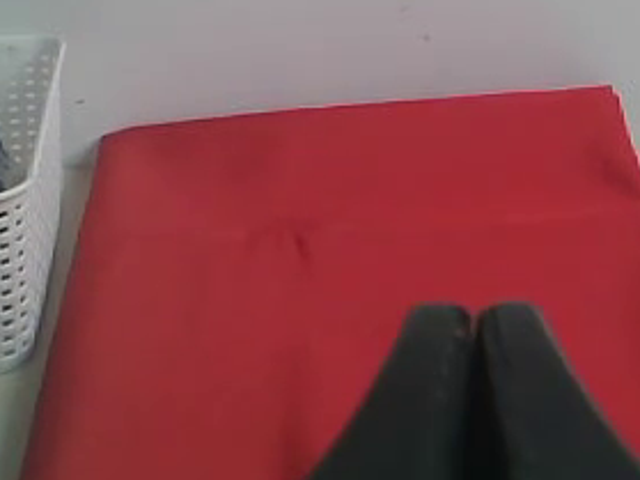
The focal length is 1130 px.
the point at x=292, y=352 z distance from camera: 51.0 centimetres
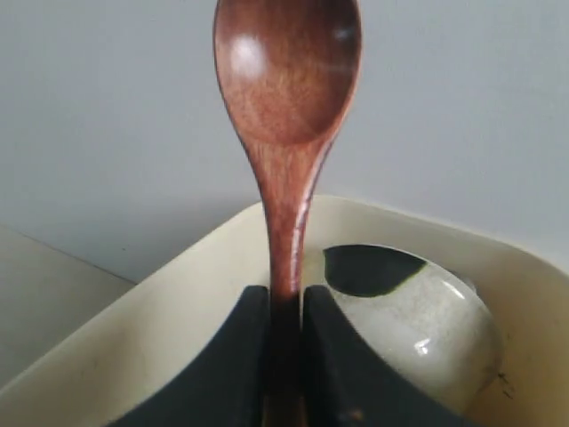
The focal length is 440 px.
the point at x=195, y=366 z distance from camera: 7.8 centimetres
